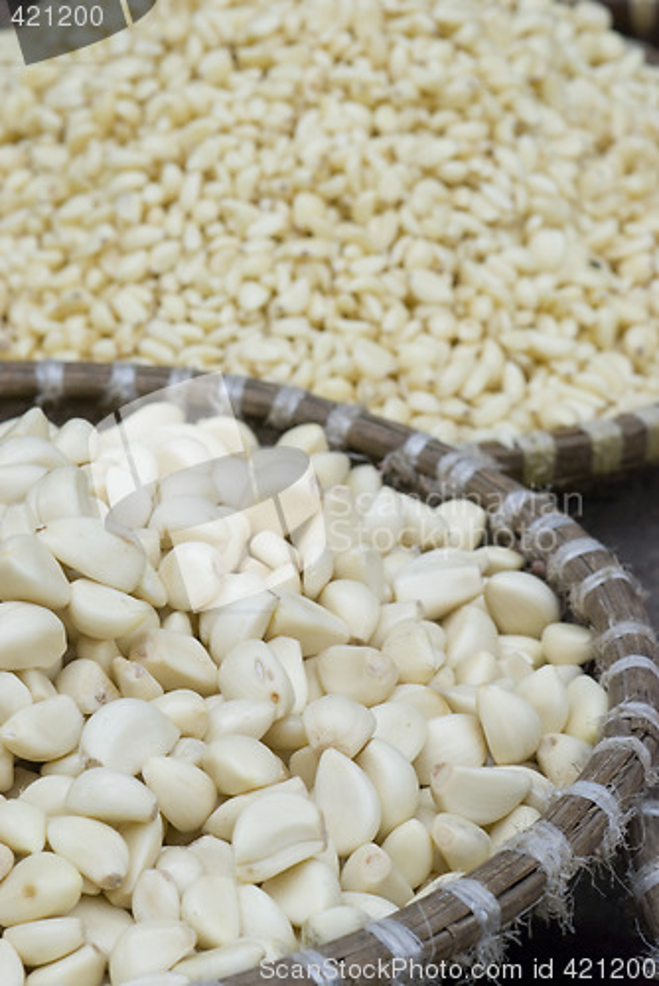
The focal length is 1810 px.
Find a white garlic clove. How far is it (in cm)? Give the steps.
Position in the image: (95, 551)
Opposite edges: (40, 527), (143, 572)
Size in pixels = √((143 − 40)² + (572 − 527)²) = 112 px
True size ≈ 2.9 cm
Distance from the camera = focal length × true size ÷ size in pixels = 1810 × 2.9 ÷ 112 = 46.9 cm
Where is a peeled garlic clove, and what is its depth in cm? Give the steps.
Position in the image: (346, 801)
Opposite edges: (330, 750), (360, 845)
Size in pixels = √((360 − 330)² + (845 − 750)²) = 100 px
True size ≈ 2.5 cm
Distance from the camera = focal length × true size ÷ size in pixels = 1810 × 2.5 ÷ 100 = 45.2 cm
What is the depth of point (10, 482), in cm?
50.5
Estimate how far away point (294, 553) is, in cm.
51.7
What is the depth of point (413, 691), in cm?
49.2
